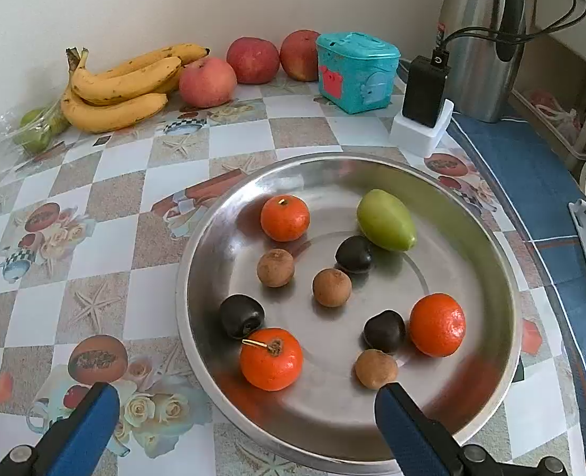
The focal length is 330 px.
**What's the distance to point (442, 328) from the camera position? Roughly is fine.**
0.18 meters

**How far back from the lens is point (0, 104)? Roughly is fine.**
0.39 meters

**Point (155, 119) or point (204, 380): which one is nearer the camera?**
Point (204, 380)

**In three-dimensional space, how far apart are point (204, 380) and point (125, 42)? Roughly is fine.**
0.51 meters

